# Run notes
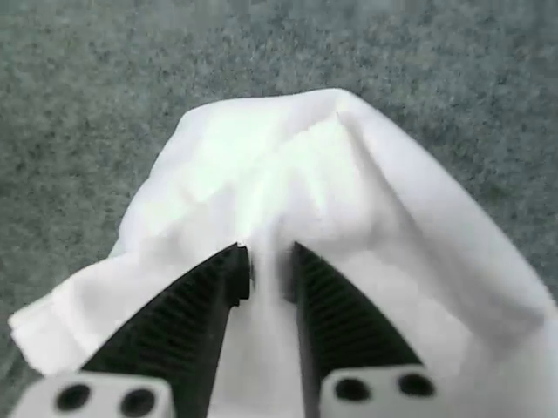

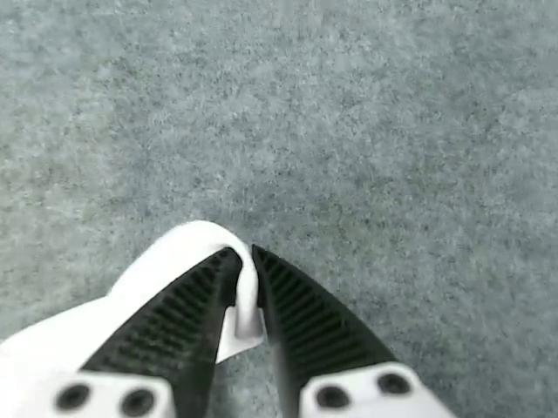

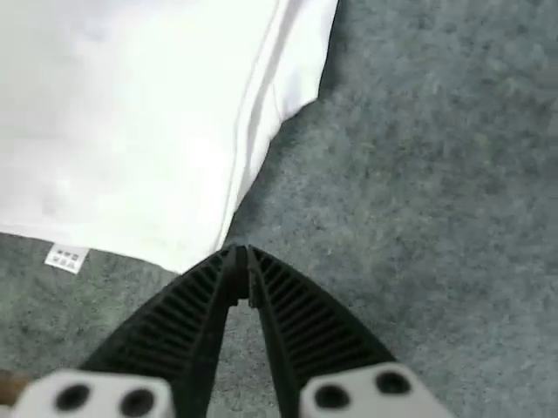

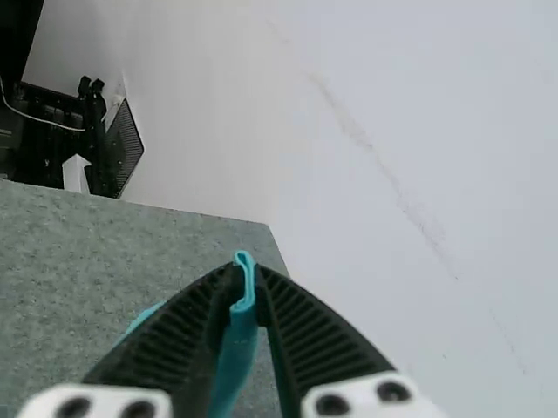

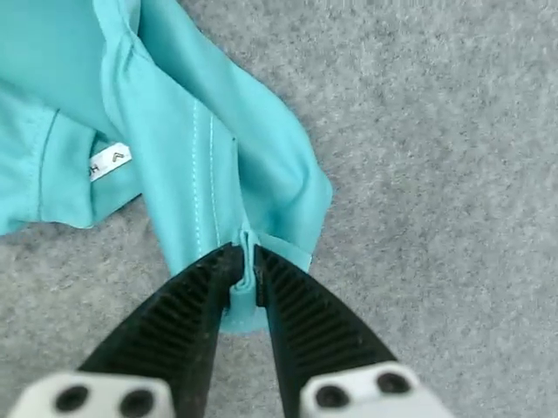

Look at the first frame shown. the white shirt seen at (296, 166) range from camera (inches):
6
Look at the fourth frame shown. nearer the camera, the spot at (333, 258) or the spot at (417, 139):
spot at (417, 139)
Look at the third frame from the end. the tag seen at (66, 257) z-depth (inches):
7
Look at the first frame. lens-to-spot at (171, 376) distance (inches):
3
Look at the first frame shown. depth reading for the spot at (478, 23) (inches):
6
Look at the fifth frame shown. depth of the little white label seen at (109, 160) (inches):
7
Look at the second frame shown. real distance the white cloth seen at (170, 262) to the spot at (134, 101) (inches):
3
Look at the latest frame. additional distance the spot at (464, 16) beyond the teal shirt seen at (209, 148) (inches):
2
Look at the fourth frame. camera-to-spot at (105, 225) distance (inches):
20
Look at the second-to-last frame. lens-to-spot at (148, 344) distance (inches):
4
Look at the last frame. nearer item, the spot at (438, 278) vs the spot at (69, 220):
spot at (69, 220)
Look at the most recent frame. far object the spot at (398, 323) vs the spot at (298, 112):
spot at (398, 323)
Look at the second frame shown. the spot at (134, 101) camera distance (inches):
7
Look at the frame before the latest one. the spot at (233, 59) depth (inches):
33
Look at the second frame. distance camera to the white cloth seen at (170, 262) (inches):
6
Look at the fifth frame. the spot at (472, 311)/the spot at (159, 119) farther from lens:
spot at (472, 311)
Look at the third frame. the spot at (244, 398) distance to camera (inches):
9
